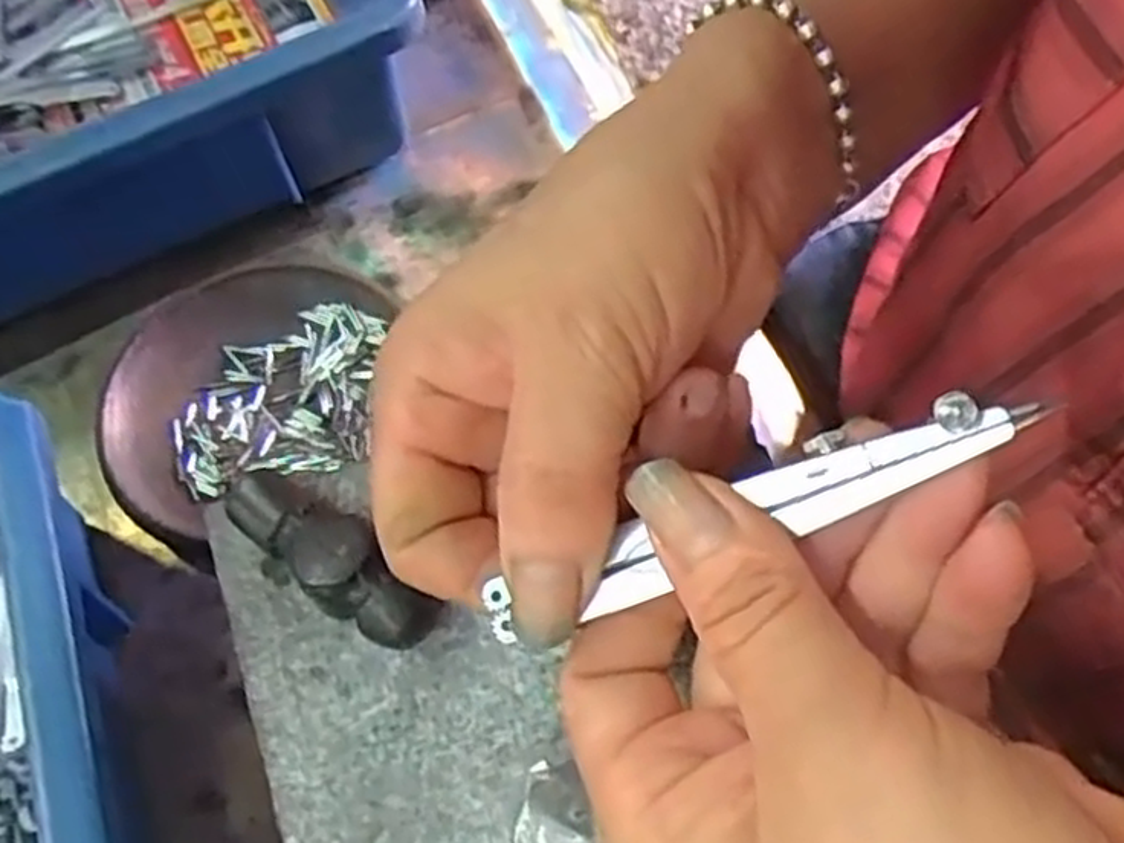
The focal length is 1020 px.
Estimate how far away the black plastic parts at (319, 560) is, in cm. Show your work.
Edges: (230, 486), (431, 629)
Real size ≈ 6.4 cm
Size in the image = √((431 − 230)² + (629 − 486)²) = 247 px
Depth = focal length × real size / size in the image = 1020 × 6.4 / 247 = 26.4 cm
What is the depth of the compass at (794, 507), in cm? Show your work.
Edges: (490, 624), (1043, 404)
Real size ≈ 10.9 cm
Size in the image = √((1043 − 490)² + (624 − 404)²) = 595 px
Depth = focal length × real size / size in the image = 1020 × 10.9 / 595 = 18.7 cm
